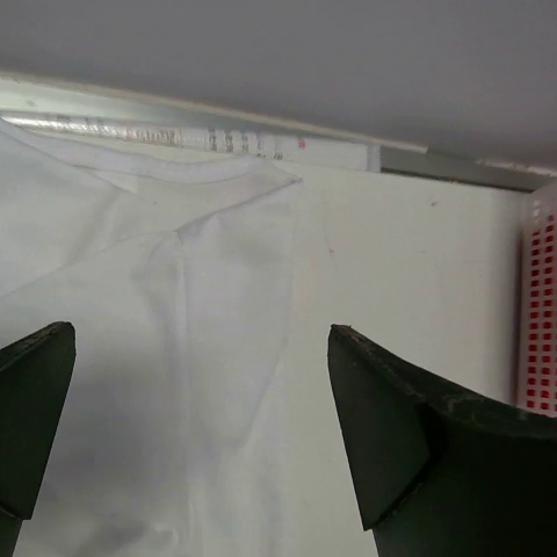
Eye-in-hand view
How far must the fingertips go to be at the cloth at (163,260)? Reply in plain English. -> My estimate: 13.2 centimetres.
